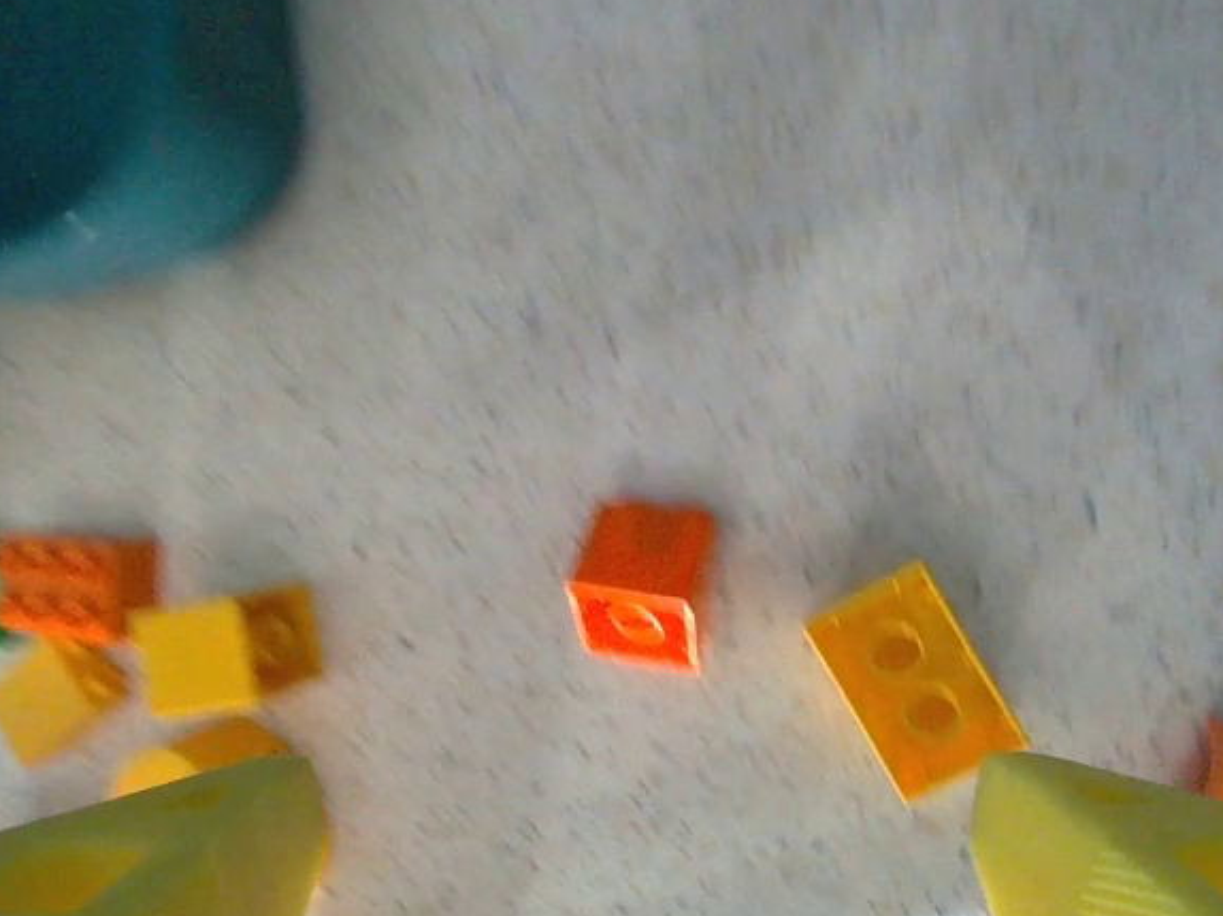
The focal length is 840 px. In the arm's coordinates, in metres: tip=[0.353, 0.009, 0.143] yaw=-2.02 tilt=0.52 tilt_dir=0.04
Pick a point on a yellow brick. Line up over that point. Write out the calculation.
Yellow brick: at (917, 676)
Spot straight below the gripper: (772, 609)
Offset right in the picture ≈ 0.036 m
Offset up in the picture ≈ -0.012 m
Picture right, in the arm's axes = (cos(yaw), sin(yaw)) = (cos(-2.02), sin(-2.02)) = (-0.434, -0.901)
Picture up, in the arm's axes = (-sin(yaw), cos(yaw)) = (0.901, -0.434)
Move = offset right × picture right + offset up × picture up = 0.036 × (-0.434, -0.901) + (-0.012) × (0.901, -0.434) = (-0.026, -0.027) m
Goal = tip + move = (0.353, 0.009) + (-0.026, -0.027) = (0.327, -0.018) m
Length of the move = √((-0.026)² + (-0.027)²) = 0.037 m
Lined up already (within 0.02 m)? 0.037 ≥ 0.02, so no
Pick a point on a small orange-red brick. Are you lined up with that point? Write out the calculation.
Small orange-red brick: at (644, 580)
Spot straight below the gripper: (772, 609)
Offset right in the picture ≈ -0.027 m
Offset up in the picture ≈ 0.010 m
Picture right, in the arm's axes = (cos(yaw), sin(yaw)) = (cos(-2.02), sin(-2.02)) = (-0.434, -0.901)
Picture up, in the arm's axes = (-sin(yaw), cos(yaw)) = (0.901, -0.434)
Move = offset right × picture right + offset up × picture up = -0.027 × (-0.434, -0.901) + 0.010 × (0.901, -0.434) = (0.021, 0.020) m
Goal = tip + move = (0.353, 0.009) + (0.021, 0.020) = (0.374, 0.029) m
Length of the move = √(0.021² + 0.020²) = 0.029 m
Lined up (within 0.02 m)? 0.029 ≥ 0.02, so no
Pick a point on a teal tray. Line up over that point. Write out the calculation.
Teal tray: at (107, 116)
Spot straight below the gripper: (772, 609)
Offset right in the picture ≈ -0.211 m
Offset up in the picture ≈ 0.156 m
Picture right, in the arm's axes = (cos(yaw), sin(yaw)) = (cos(-2.02), sin(-2.02)) = (-0.434, -0.901)
Picture up, in the arm's axes = (-sin(yaw), cos(yaw)) = (0.901, -0.434)
Move = offset right × picture right + offset up × picture up = -0.211 × (-0.434, -0.901) + 0.156 × (0.901, -0.434) = (0.232, 0.122) m
Goal = tip + move = (0.353, 0.009) + (0.232, 0.122) = (0.585, 0.131) m
Length of the move = √(0.232² + 0.122²) = 0.262 m
Lined up already (within 0.02 m)? 0.262 ≥ 0.02, so no
